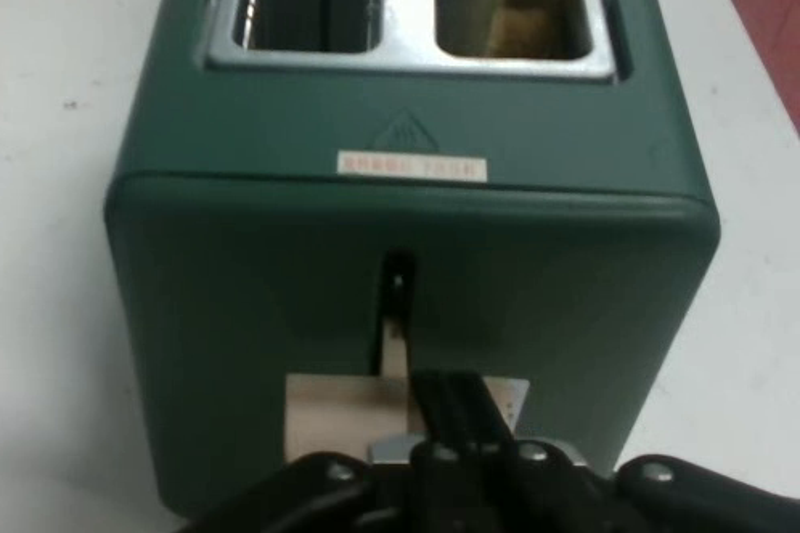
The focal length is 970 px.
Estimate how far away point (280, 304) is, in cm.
21.5
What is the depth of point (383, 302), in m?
0.21
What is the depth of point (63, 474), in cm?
32.1
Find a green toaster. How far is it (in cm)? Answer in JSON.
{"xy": [315, 154], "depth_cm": 20.1}
